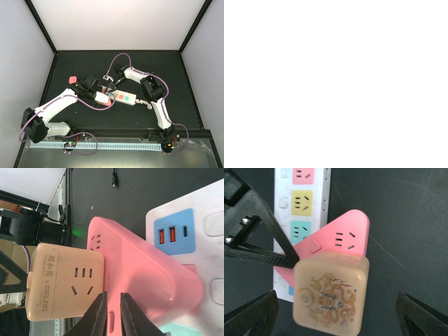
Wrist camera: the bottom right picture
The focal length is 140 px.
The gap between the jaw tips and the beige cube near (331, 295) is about 0.8 centimeters.
